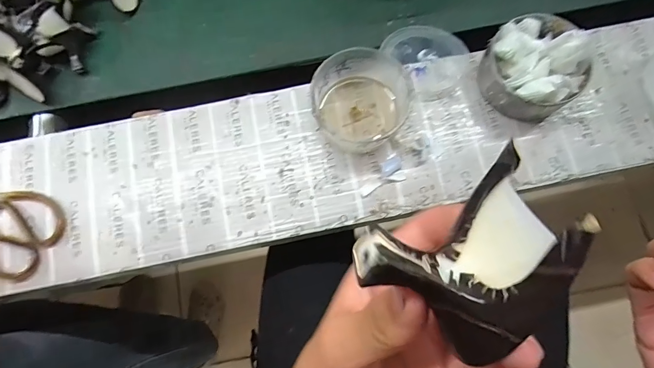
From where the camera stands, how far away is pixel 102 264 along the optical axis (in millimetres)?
455

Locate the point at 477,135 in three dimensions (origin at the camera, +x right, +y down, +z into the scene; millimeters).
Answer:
(195, -62, 483)

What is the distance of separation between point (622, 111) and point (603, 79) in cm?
5.0

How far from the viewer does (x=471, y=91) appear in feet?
1.634

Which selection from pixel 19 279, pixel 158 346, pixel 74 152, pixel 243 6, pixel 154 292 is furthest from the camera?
pixel 154 292

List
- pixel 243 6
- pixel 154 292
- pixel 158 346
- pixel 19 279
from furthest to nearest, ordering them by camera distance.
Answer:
1. pixel 154 292
2. pixel 158 346
3. pixel 243 6
4. pixel 19 279

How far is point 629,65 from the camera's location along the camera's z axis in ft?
1.663

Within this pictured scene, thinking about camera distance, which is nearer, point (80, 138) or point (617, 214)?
point (80, 138)

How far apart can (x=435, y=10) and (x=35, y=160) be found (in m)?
0.609

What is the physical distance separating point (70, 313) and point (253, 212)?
789 mm

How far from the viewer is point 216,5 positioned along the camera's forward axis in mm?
548

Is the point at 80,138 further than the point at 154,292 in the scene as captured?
No

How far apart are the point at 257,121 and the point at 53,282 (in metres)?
0.319

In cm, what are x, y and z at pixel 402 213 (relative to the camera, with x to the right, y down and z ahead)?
(9.4, 3.7, 46.3)

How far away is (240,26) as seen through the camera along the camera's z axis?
1.792ft

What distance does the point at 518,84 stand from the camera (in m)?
0.438

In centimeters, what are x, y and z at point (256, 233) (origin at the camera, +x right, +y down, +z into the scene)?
(-8.7, 6.1, 46.1)

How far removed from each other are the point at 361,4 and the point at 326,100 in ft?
0.556

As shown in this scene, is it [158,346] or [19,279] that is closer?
[19,279]

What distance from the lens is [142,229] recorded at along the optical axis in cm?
46.3

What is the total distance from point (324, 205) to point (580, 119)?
35.7cm

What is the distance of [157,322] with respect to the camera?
1.103 m

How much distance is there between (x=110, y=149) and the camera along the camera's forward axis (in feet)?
1.609
